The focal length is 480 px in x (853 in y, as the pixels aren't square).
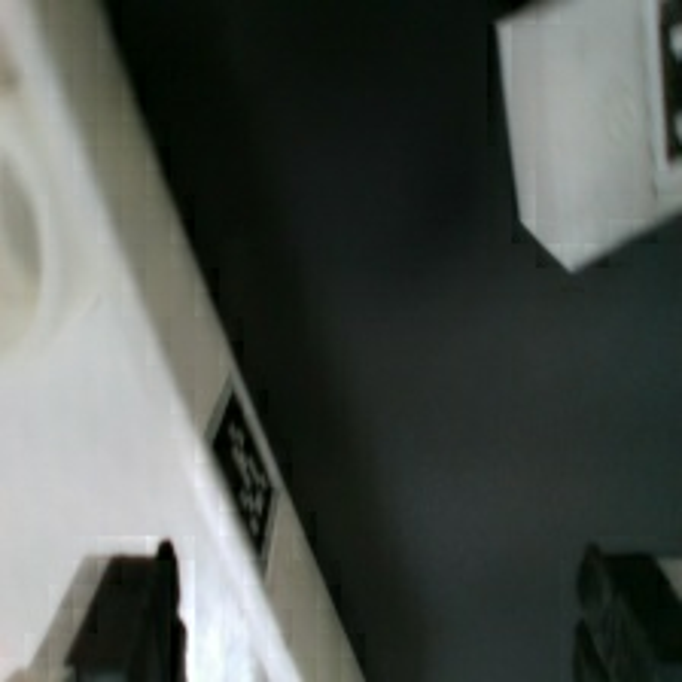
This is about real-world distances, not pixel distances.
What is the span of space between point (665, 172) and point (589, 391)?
1.93 inches

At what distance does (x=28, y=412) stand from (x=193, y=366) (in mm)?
61

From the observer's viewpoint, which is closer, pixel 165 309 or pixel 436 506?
pixel 165 309

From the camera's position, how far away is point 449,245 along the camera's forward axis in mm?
129

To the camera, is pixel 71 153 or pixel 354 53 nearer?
pixel 71 153

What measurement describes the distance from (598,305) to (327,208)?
0.076 metres

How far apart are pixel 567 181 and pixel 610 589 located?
0.045 metres

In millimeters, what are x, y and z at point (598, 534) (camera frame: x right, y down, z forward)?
(76, 34, 145)

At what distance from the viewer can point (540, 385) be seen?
136 mm

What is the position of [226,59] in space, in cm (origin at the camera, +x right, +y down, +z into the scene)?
(-3.0, -3.9, 12.1)

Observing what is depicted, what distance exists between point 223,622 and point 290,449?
0.039 metres

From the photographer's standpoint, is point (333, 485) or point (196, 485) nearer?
point (196, 485)

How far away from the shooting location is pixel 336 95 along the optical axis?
123 millimetres

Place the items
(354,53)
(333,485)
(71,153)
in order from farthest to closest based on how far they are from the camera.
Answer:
1. (333,485)
2. (354,53)
3. (71,153)

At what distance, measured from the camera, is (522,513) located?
14.2cm

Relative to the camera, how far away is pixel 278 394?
13.7 cm

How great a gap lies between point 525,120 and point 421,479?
0.062 metres

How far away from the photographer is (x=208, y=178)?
4.97 inches

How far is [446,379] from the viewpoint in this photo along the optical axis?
0.444ft

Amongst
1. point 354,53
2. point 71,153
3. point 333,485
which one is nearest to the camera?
point 71,153

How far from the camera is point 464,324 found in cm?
13.3

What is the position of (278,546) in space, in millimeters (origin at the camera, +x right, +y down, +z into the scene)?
(-18, 31, 126)

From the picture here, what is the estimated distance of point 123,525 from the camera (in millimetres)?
143
